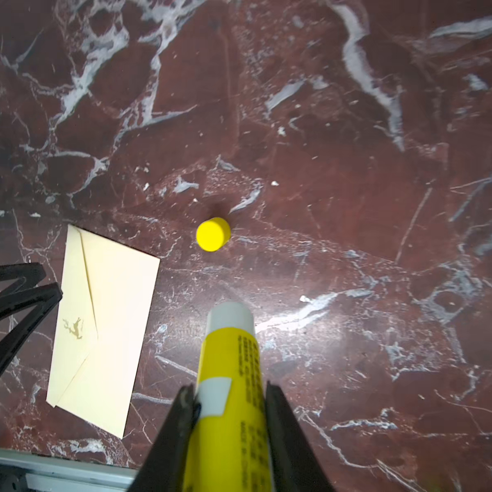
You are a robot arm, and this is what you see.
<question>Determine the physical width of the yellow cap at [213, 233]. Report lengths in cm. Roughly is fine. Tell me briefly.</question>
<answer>3cm or so.</answer>
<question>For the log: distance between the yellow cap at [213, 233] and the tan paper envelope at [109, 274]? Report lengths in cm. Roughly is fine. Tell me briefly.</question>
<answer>About 14cm.</answer>
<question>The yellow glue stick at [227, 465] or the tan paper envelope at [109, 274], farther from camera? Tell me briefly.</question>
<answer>The tan paper envelope is deeper.</answer>
